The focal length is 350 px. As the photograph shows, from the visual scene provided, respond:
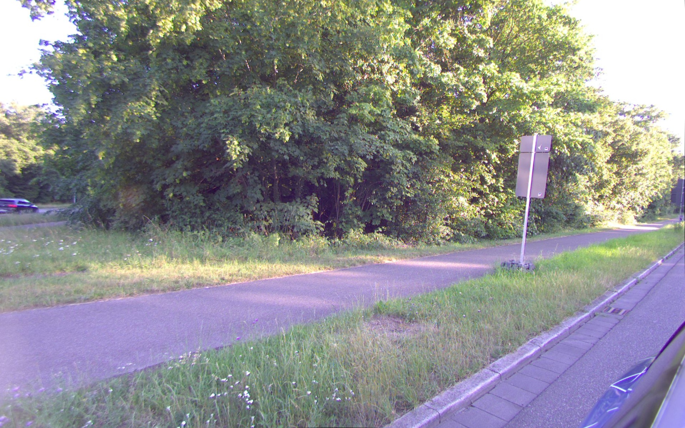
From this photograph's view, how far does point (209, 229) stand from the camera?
421 inches

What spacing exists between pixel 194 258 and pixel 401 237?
733 cm

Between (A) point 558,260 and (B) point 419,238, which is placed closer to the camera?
(A) point 558,260

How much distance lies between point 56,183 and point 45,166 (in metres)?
3.01

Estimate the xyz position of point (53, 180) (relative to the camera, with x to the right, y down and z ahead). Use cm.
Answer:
(-1024, -101, 1274)

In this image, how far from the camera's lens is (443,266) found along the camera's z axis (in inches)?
325

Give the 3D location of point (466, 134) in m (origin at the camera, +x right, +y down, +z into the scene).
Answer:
(4.75, -2.69, 13.10)

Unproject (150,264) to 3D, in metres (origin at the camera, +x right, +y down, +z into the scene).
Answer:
(-3.67, 1.03, 6.95)

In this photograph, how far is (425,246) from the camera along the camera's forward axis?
37.6ft

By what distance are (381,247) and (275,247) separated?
3.56 meters

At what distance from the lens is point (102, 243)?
928 centimetres

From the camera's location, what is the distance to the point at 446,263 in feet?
28.7

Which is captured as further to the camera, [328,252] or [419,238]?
[419,238]

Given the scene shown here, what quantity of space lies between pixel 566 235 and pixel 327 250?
15046 millimetres

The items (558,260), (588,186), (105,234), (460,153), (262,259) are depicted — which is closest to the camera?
(262,259)

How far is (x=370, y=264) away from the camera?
8148mm

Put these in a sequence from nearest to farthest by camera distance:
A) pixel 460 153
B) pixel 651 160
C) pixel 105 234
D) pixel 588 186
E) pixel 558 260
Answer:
1. pixel 558 260
2. pixel 105 234
3. pixel 460 153
4. pixel 588 186
5. pixel 651 160

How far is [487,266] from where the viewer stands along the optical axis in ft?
27.9

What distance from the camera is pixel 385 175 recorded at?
11664 millimetres

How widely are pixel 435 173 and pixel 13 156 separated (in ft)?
260

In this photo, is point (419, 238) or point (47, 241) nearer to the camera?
point (47, 241)

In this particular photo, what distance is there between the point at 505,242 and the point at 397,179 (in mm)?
4796

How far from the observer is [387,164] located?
1138cm
